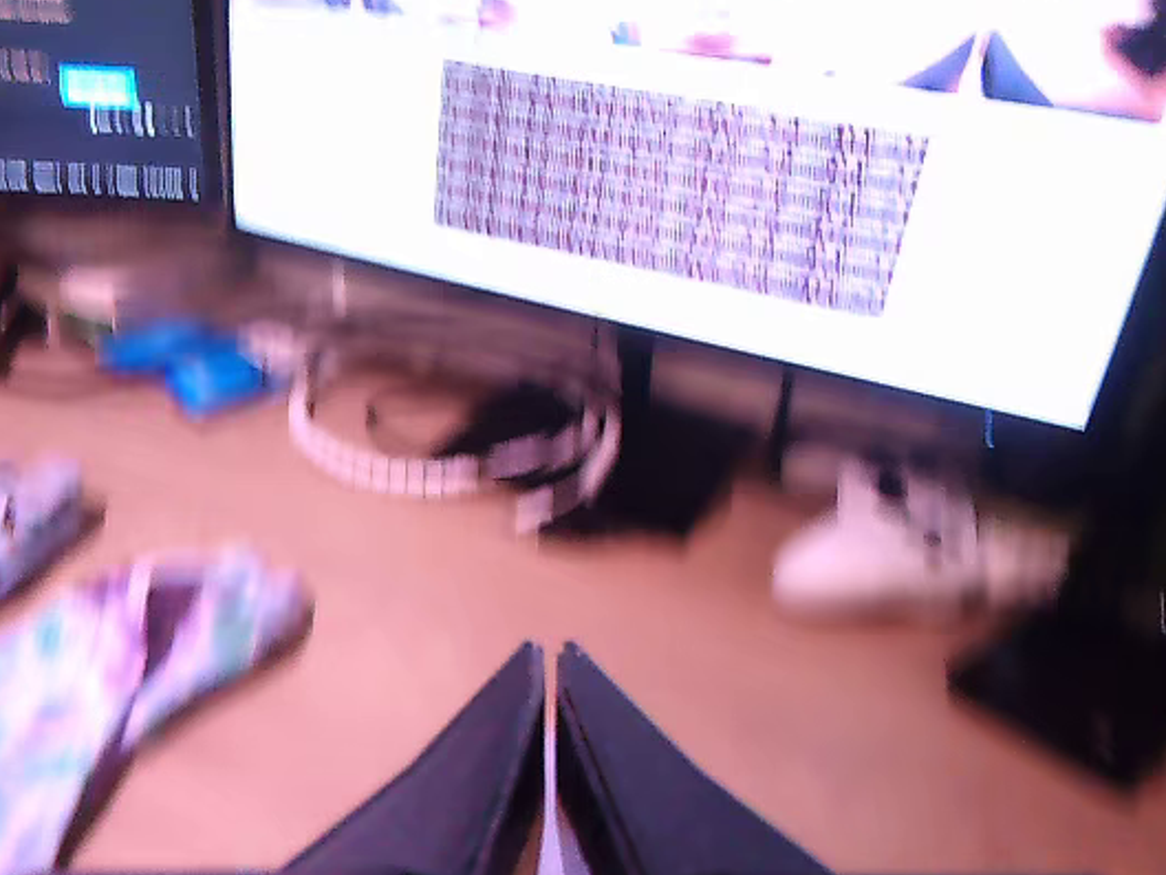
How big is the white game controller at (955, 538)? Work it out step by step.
Actual size: about 15.3 cm
Edge pixels: (792, 538), (1067, 538)
Size in pixels = 1067 - 792 = 275 px
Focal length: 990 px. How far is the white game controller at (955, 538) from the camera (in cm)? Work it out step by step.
Distance = focal length * actual size / size in pixels = 990 * 15.3 / 275 = 55.1 cm
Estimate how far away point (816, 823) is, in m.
0.412
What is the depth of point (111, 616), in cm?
43.8
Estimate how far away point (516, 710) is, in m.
0.108
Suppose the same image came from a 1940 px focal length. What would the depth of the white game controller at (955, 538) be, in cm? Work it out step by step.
Distance = focal length * actual size / size in pixels = 1940 * 15.3 / 275 = 107.9 cm
